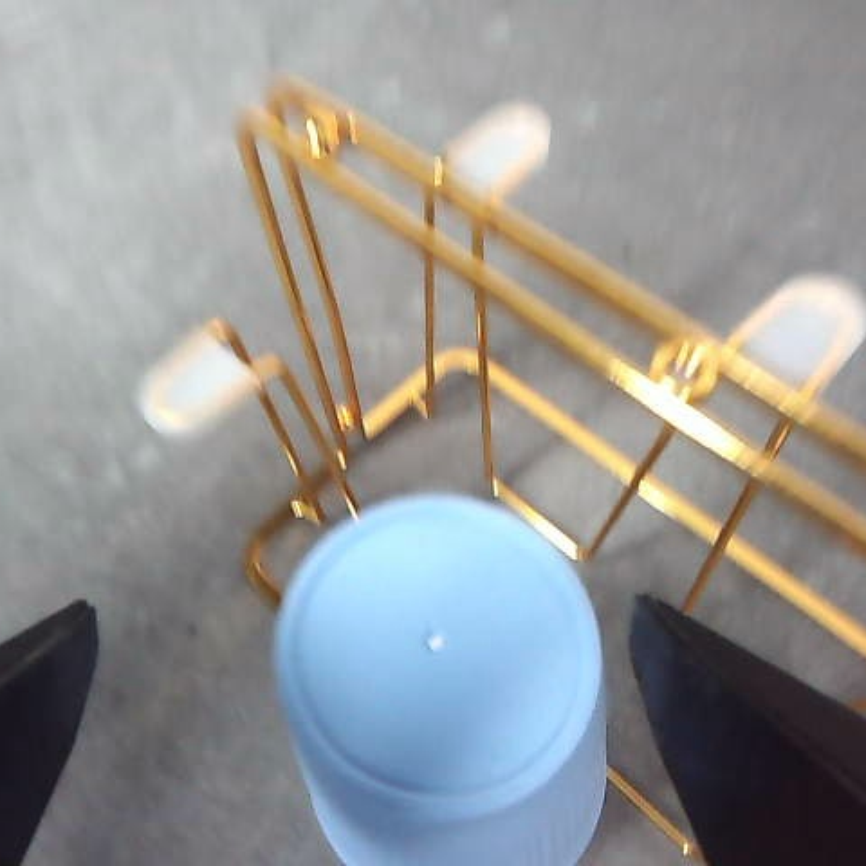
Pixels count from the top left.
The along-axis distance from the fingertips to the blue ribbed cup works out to 11 mm.
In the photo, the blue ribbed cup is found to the right of the gripper.
